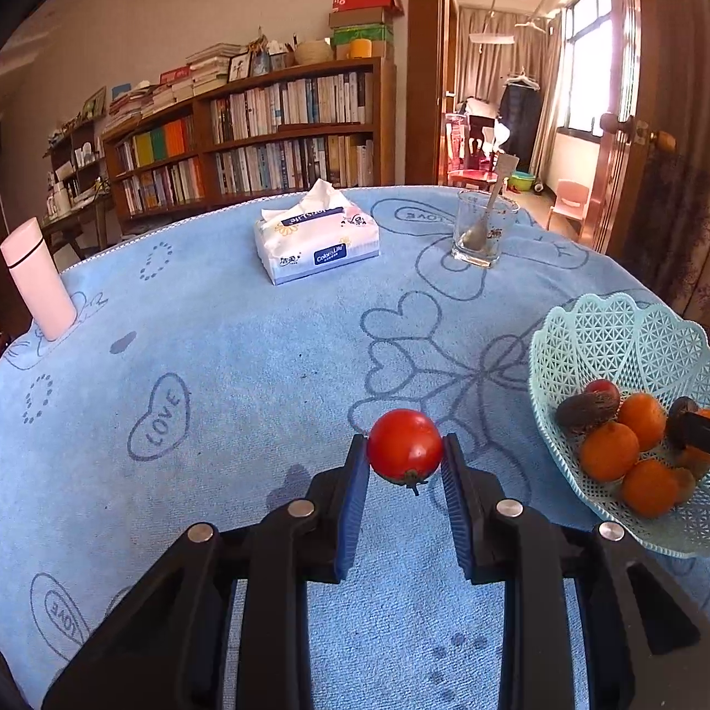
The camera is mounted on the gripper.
Was the camera aimed too far left to have the blue cloth seen at (216, 352) centred?

No

When painting this scene from back to front, would the tissue pack be painted before the red tomato seen at (404, 447)?

Yes

